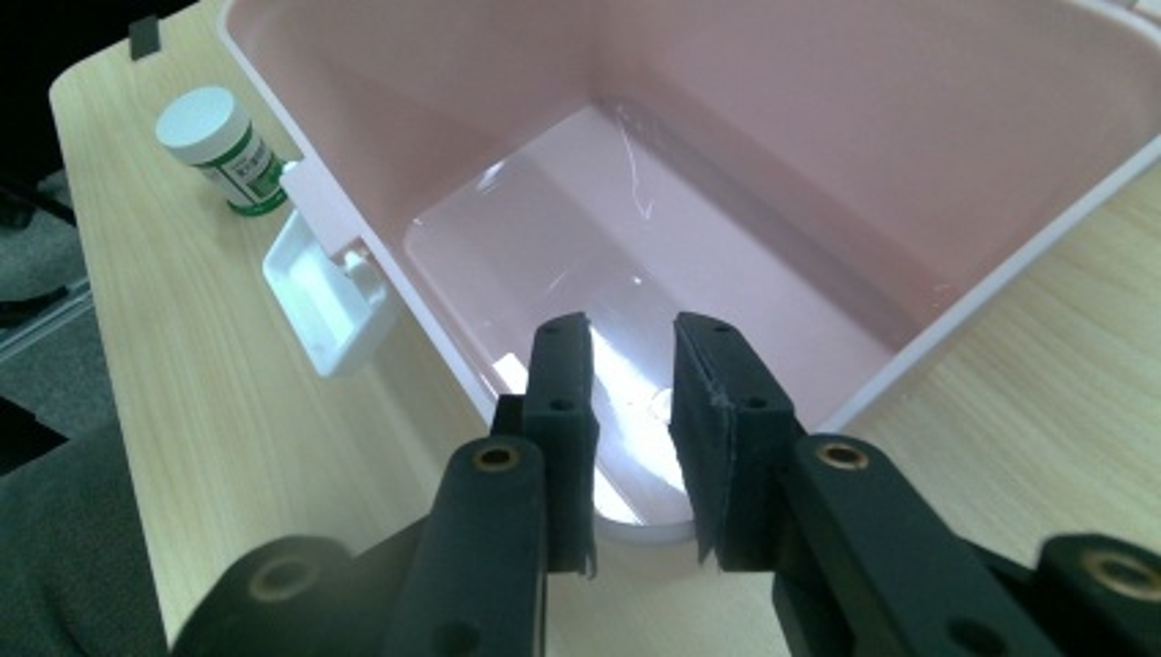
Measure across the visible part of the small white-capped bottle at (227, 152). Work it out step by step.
True span ≈ 3.3 cm
Edge pixels: (205, 174), (254, 126)
Span in pixels = √((254 - 205)² + (174 - 126)²) = 69 px
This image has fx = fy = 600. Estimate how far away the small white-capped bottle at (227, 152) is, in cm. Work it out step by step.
Distance = focal length × true span / span in pixels = 600 × 3.3 / 69 = 28.7 cm
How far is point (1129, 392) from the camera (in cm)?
21.0
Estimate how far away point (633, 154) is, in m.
0.29
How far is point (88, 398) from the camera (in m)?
1.07
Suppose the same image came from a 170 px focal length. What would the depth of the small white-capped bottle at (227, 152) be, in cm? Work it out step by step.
Distance = focal length × true span / span in pixels = 170 × 3.3 / 69 = 8.1 cm
